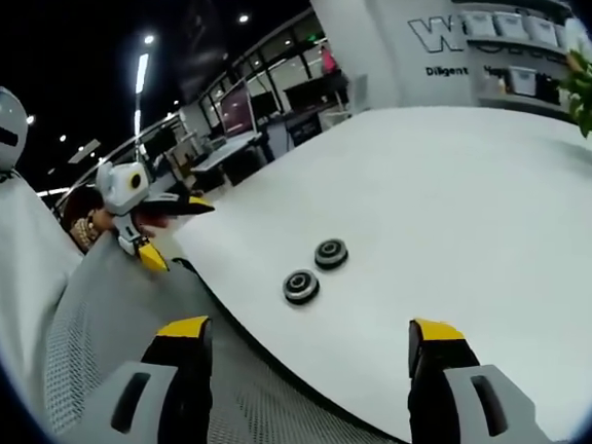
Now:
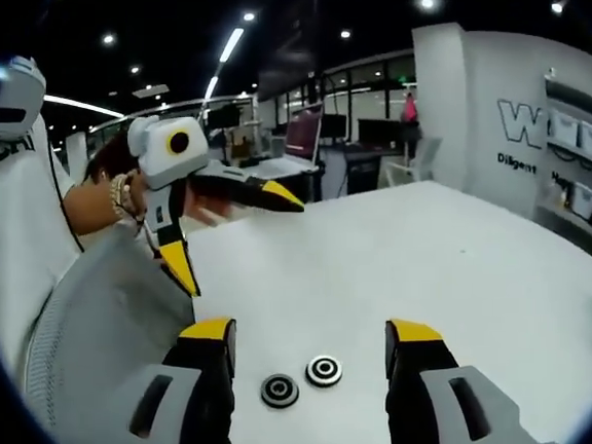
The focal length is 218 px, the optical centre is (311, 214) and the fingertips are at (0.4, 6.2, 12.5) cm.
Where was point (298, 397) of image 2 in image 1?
[318, 285]
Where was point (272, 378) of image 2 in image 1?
[290, 277]
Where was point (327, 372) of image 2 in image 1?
[332, 251]
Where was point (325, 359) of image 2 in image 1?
[327, 242]
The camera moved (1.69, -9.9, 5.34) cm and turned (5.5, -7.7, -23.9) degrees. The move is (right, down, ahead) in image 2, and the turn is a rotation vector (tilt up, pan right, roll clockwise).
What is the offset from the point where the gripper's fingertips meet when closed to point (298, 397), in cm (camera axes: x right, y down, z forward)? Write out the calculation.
In image 1: (318, 285)
Lens distortion: too large to triangulate
Depth ~ 18.7 cm
Right of the camera ~ -1.5 cm
Down from the camera ~ 21.1 cm
From the fingertips = (right, down, depth) - fingertips = (-1.5, 21.1, 18.7) - (0.4, 6.2, 12.5) = (-1.9, 14.9, 6.2) cm
Would closing now pinch that exact spot? no
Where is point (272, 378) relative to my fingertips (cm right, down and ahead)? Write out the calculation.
In image 1: (290, 277)
Lens distortion: too large to triangulate
Depth ~ 19.6 cm
Right of the camera ~ -4.4 cm
Down from the camera ~ 18.8 cm
From the fingertips = (right, down, depth) - fingertips = (-4.4, 18.8, 19.6) - (0.4, 6.2, 12.5) = (-4.8, 12.6, 7.1) cm
Would closing now pinch that exact spot? no
